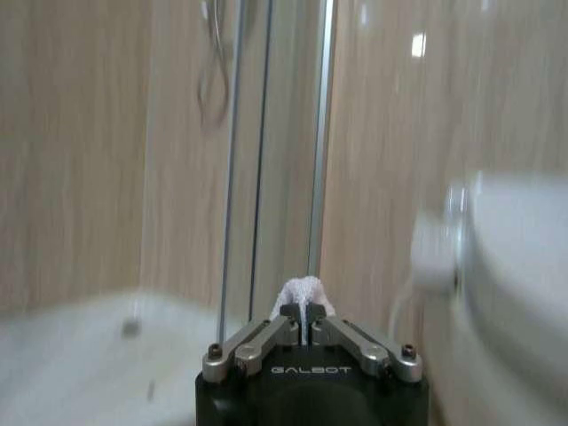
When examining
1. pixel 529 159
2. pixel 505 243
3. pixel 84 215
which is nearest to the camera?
pixel 505 243

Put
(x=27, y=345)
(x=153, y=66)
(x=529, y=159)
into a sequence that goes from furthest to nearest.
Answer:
1. (x=153, y=66)
2. (x=27, y=345)
3. (x=529, y=159)

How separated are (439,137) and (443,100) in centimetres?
8.4

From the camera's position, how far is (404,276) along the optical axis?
88.0cm

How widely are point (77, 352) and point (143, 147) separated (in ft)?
2.210

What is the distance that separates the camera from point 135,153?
50.33 inches

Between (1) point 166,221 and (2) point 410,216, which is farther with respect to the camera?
(1) point 166,221

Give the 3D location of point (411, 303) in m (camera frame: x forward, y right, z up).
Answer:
(0.868, 0.378, -0.192)

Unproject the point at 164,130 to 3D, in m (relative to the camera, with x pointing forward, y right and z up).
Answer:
(1.282, -0.541, 0.292)

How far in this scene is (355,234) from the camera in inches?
37.32

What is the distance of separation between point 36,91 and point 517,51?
146.8cm

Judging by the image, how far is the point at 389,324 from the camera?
890mm

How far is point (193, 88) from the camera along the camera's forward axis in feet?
4.045

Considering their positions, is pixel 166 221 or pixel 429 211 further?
pixel 166 221

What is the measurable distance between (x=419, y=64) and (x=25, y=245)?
134.2 centimetres

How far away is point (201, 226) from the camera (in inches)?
46.46

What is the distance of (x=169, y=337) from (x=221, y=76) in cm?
82.1

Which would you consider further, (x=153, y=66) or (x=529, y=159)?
(x=153, y=66)

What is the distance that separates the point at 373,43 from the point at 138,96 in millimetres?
1001

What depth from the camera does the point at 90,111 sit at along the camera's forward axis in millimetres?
1098

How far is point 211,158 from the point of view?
1.177m

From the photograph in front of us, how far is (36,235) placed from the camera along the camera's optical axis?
0.968m

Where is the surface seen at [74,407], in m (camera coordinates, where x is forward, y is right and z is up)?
(0.791, -0.586, -0.392)
